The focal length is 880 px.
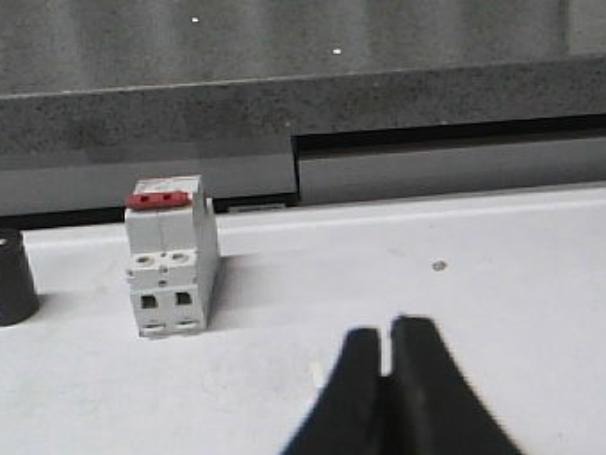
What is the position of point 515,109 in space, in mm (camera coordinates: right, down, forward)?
(135, -74, 545)

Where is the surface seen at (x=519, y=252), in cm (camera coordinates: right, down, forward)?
(13.0, 1.5, 52.1)

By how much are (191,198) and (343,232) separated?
0.417 ft

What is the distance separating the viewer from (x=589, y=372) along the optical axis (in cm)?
41.8

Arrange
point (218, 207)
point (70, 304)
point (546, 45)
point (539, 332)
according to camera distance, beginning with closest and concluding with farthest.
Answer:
point (539, 332), point (70, 304), point (546, 45), point (218, 207)

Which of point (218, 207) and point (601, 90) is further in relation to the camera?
point (218, 207)

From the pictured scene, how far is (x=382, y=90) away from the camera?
541mm

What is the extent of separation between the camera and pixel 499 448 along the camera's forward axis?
0.273 feet

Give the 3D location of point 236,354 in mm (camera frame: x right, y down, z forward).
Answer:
(-34, 64, 462)

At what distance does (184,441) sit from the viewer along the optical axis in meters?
0.409

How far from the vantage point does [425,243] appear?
1.773 ft

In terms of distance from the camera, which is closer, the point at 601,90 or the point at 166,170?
the point at 601,90

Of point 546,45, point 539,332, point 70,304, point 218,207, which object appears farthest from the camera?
point 218,207

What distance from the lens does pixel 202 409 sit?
1.401ft

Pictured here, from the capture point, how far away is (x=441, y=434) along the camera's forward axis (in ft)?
0.281

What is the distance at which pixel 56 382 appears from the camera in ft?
1.497

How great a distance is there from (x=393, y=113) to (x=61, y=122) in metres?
0.206

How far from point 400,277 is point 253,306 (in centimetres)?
8.5

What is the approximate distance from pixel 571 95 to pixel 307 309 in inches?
8.48

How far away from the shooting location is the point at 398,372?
9.9 centimetres

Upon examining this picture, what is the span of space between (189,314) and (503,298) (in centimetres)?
16.9

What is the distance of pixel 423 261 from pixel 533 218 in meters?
0.087

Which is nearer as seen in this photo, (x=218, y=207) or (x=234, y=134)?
(x=234, y=134)
